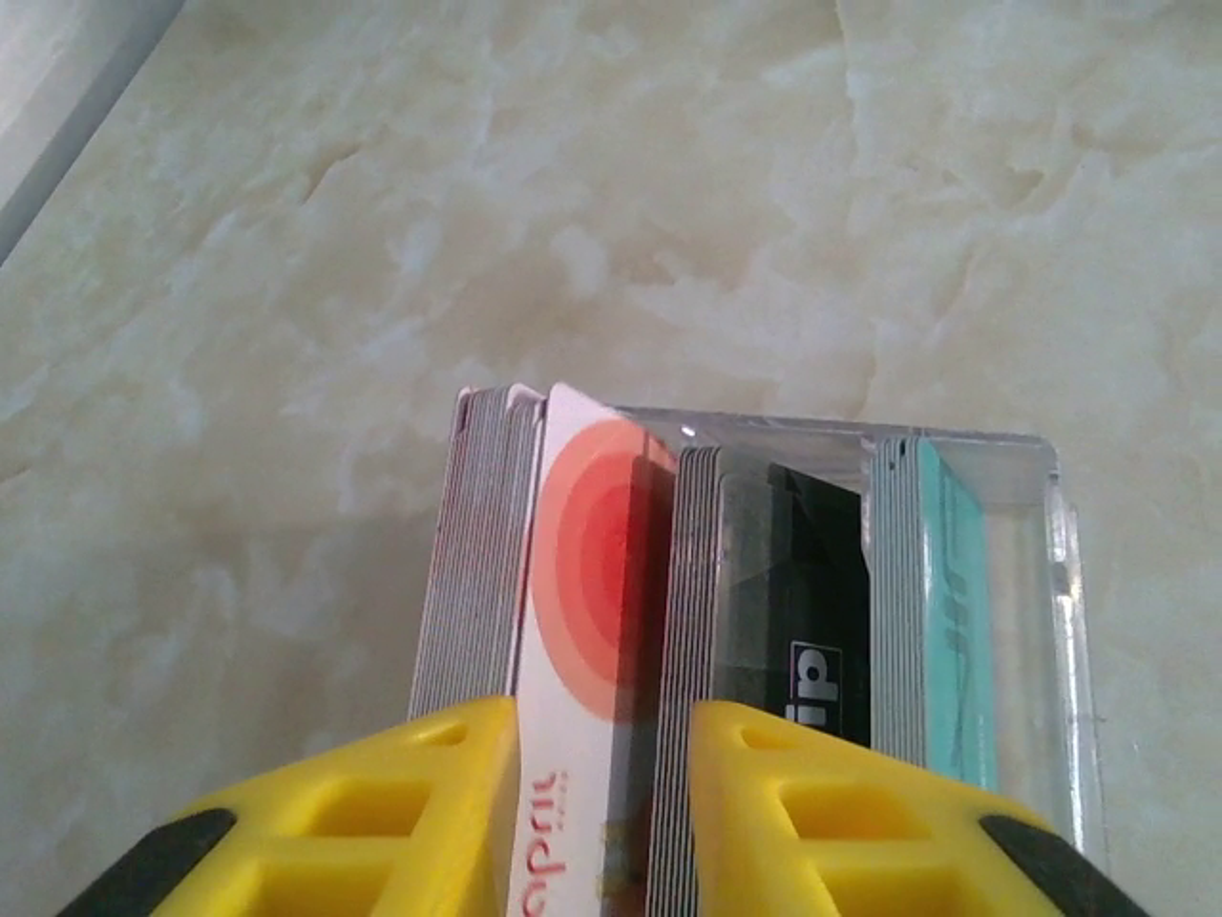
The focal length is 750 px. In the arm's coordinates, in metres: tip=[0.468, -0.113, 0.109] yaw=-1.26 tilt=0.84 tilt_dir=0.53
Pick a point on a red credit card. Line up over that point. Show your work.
Red credit card: pixel (583, 574)
Where the gripper would land: (649, 740)
Gap right in the image ≈ -0.009 m
Gap up in the image ≈ 0.026 m
Image right, in the arm's axes = (cos(yaw), sin(yaw)) = (cos(-1.26), sin(-1.26)) = (0.306, -0.952)
Image up, in the arm's axes = (-sin(yaw), cos(yaw)) = (0.952, 0.306)
Move = gap right * image right + gap up * image up = -0.009 * (0.306, -0.952) + 0.026 * (0.952, 0.306) = (0.022, 0.017) m
Target = tip + move = (0.468, -0.113) + (0.022, 0.017) = (0.490, -0.096) m
Length of the move = sqrt(0.022^2 + 0.017^2) = 0.028 m
Lined up already (within 0.02 m)? 0.028 >= 0.02, so no
